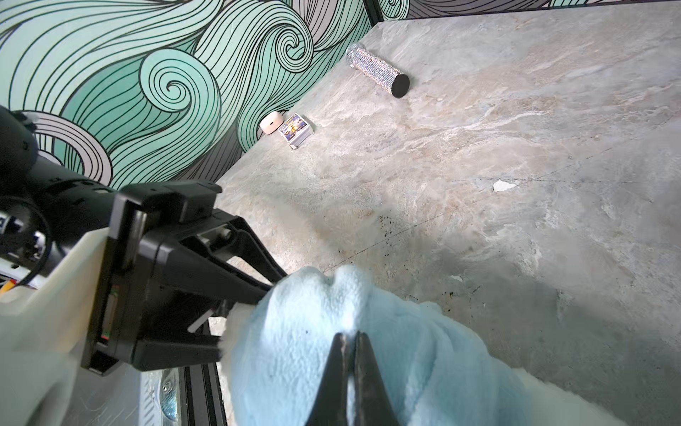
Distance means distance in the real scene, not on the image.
The point at 150,72 and the point at 447,74 sit about 23.6 inches from each other.
Measured from the camera, the point at 150,72 sits behind the point at 314,208 by 4.4 inches.
The point at 93,316 lies at a distance from the point at 477,183 of about 13.0 inches.
Checking the point at 477,183 against the point at 88,158, the farther from the camera turns out to be the point at 88,158.
Looking at the point at 549,267 and the point at 93,316, the one further back is the point at 549,267.
A string stretched from the point at 549,267 to the point at 88,158 would measure 31.5 inches.
